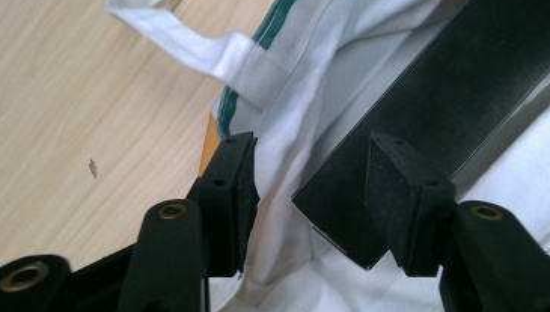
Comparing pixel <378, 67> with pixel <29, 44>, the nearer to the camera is pixel <378, 67>.
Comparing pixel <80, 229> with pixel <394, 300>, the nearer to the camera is pixel <394, 300>.
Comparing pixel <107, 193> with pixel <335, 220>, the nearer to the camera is pixel <335, 220>.
